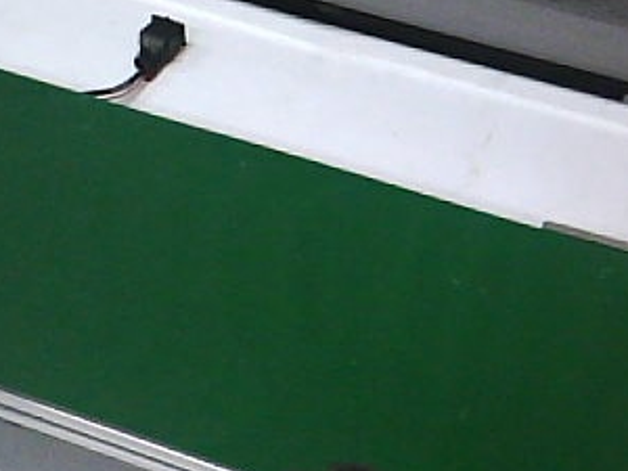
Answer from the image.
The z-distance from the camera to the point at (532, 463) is 35.2 cm.
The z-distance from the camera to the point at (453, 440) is 35.8 cm.
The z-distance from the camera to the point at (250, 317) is 38.9 cm.
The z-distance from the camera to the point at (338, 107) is 57.0 cm.
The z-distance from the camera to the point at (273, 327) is 38.7 cm.
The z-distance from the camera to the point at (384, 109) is 56.9 cm.
